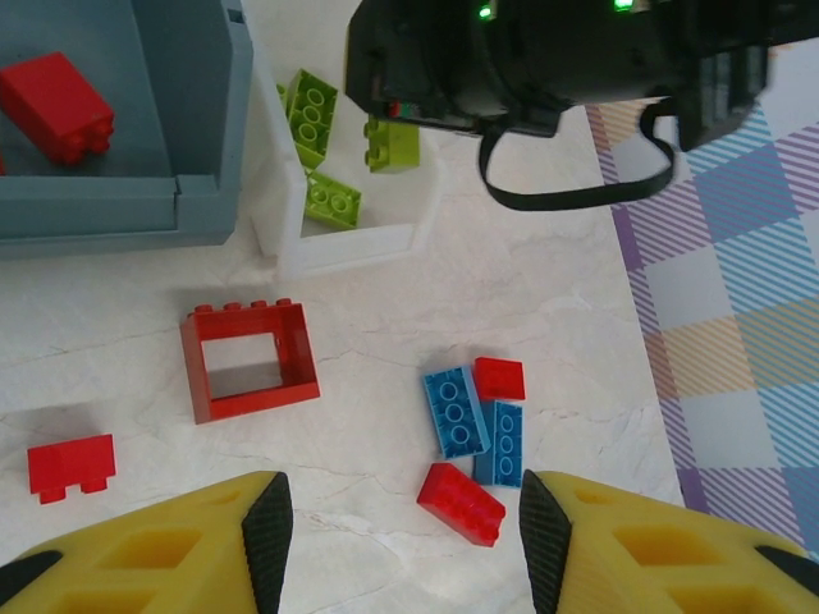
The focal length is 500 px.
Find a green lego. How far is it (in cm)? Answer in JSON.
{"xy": [393, 152], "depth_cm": 28.5}
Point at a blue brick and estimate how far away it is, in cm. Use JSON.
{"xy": [451, 389], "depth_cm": 36.9}
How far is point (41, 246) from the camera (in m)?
0.222
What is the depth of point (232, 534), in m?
0.066
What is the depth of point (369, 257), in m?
0.339
